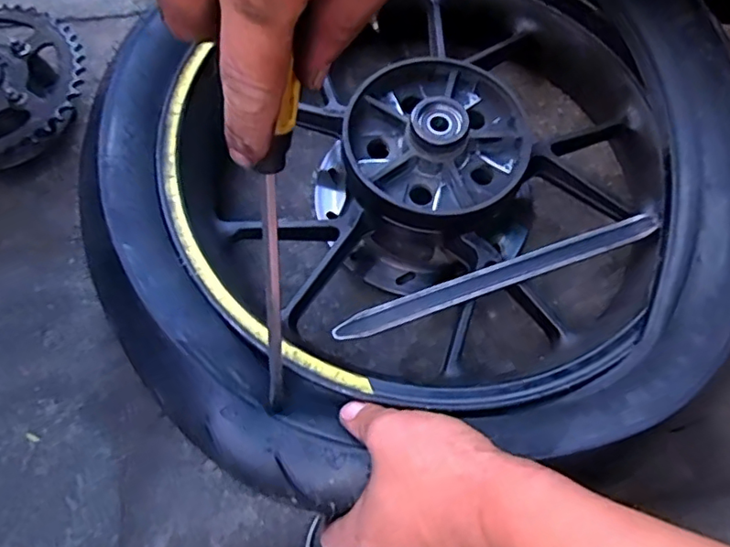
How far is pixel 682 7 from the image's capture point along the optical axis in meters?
0.454

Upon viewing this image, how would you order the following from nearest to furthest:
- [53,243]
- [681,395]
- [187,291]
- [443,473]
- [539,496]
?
[539,496] < [443,473] < [681,395] < [187,291] < [53,243]

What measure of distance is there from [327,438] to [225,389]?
0.242 ft

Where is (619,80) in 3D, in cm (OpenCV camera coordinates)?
(24.7, -18.8, 52.7)

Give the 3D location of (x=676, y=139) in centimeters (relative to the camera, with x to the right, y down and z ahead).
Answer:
(24.7, -10.6, 43.0)

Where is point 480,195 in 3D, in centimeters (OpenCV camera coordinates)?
(9.7, -6.6, 45.9)

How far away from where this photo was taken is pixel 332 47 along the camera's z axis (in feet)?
0.729

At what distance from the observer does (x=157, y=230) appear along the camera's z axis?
414 mm

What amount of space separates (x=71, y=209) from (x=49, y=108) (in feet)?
0.330

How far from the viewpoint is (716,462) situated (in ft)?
1.529

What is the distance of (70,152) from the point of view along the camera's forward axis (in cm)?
60.0

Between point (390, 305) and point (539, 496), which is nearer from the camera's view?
point (539, 496)

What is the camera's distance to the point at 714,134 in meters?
0.418

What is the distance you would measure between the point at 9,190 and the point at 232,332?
0.362 metres

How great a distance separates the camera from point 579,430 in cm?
33.8

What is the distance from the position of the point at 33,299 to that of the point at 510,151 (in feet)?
1.529

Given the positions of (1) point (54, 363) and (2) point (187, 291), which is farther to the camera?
(1) point (54, 363)

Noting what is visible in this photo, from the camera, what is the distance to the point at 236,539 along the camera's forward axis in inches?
17.81

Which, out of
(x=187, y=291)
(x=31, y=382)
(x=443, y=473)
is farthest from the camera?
(x=31, y=382)

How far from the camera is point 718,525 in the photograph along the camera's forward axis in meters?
0.448

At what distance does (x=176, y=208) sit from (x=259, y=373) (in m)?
0.152

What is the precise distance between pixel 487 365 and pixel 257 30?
1.288ft

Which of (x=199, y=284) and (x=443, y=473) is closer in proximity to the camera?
(x=443, y=473)
